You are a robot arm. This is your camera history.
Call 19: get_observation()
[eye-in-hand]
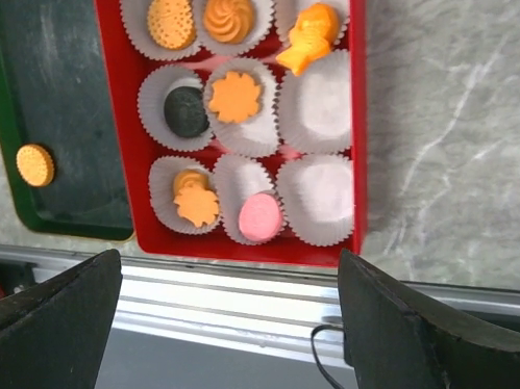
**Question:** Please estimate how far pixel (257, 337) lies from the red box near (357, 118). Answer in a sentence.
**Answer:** That's roughly 253 millimeters.

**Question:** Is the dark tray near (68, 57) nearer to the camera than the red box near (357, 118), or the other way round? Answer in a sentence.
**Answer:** That's the red box.

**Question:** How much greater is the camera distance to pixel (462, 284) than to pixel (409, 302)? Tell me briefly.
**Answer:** 250 millimeters, approximately.

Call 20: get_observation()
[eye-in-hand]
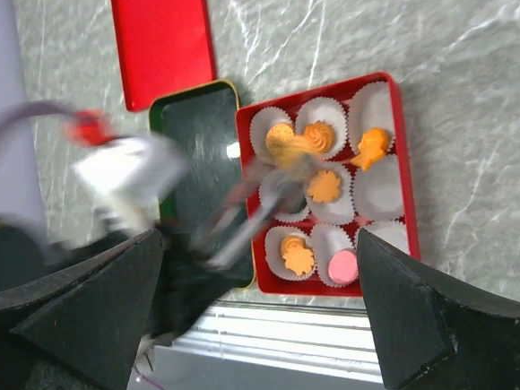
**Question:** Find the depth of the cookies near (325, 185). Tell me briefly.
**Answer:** Maybe 453 millimeters.

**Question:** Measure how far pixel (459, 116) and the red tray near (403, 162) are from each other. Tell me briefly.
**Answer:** approx 84 millimeters

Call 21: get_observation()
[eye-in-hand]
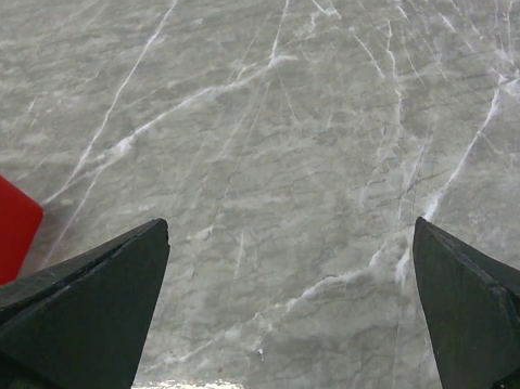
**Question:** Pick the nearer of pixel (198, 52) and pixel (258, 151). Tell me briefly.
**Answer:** pixel (258, 151)

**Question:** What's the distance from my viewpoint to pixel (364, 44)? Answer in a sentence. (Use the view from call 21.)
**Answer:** I'd say 333 millimeters.

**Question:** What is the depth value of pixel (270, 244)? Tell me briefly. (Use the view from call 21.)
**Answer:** Depth: 259 millimeters.

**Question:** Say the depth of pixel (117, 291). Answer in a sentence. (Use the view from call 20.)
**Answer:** That's 110 millimeters.

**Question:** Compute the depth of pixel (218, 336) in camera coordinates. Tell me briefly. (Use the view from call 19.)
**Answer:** 446 millimeters, roughly.

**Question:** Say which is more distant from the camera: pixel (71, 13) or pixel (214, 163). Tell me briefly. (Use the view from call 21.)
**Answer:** Farther: pixel (71, 13)

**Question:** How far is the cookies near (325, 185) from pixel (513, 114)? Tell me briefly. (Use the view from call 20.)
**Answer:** Around 218 millimeters, point to point.

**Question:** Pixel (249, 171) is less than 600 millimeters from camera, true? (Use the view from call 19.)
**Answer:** Yes.

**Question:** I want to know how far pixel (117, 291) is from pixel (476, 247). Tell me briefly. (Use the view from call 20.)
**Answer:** approx 404 millimeters

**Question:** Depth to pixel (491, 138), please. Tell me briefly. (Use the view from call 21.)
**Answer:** Approximately 265 millimeters.

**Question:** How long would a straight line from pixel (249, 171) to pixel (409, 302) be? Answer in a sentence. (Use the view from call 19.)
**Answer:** I'd say 286 millimeters.

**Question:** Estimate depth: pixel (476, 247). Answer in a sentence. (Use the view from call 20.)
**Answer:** That's 389 millimeters.

